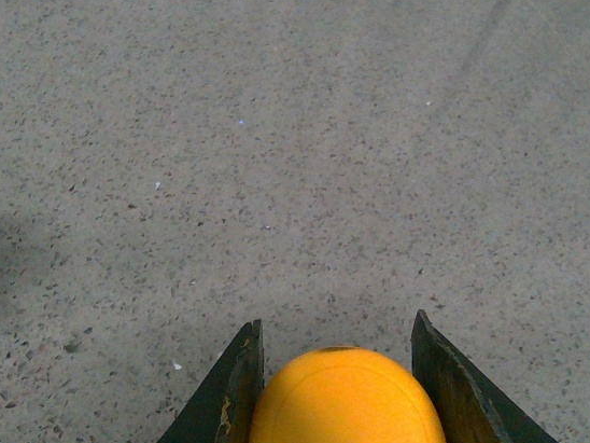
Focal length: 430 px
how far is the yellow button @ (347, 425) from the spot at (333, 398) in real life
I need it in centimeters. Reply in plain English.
About 0.5 cm.
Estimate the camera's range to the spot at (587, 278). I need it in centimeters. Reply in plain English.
It's 21.9 cm away.
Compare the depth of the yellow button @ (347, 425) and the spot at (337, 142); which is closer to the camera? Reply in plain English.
The yellow button @ (347, 425) is the nearer one.
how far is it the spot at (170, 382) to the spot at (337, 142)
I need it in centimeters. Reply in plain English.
Somewhere around 15.8 cm.
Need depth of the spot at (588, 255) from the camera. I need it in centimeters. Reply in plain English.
23.0 cm.
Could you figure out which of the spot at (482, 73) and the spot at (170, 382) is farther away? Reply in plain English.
I'd go with the spot at (482, 73).
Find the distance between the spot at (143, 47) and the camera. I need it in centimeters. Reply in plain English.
The camera is 26.9 cm from the spot at (143, 47).
